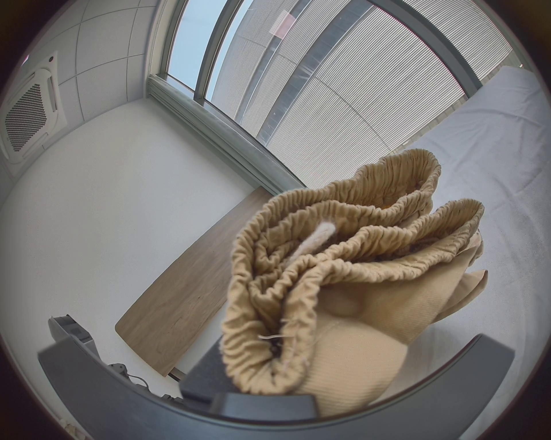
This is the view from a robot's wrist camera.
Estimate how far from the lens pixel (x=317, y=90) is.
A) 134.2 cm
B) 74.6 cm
B) 74.6 cm
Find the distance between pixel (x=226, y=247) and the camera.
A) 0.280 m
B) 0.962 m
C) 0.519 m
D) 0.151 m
B) 0.962 m
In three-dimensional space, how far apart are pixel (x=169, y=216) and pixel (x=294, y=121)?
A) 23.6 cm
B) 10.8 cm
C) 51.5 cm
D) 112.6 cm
D) 112.6 cm
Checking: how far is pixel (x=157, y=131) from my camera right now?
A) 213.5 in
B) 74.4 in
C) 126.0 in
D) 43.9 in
D) 43.9 in
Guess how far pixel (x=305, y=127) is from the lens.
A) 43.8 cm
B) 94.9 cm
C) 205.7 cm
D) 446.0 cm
B) 94.9 cm
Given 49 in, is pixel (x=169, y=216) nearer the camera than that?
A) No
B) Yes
B) Yes
